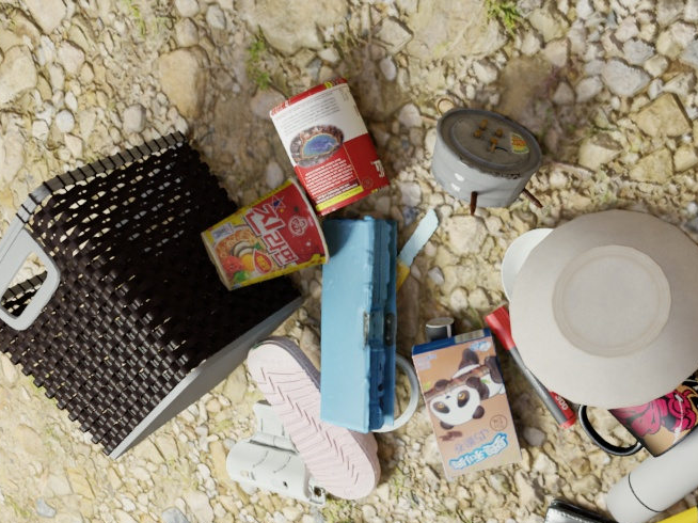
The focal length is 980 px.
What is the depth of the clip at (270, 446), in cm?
124.4
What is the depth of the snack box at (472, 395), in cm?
105.7
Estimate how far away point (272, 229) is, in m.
0.988
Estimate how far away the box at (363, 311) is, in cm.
107.9
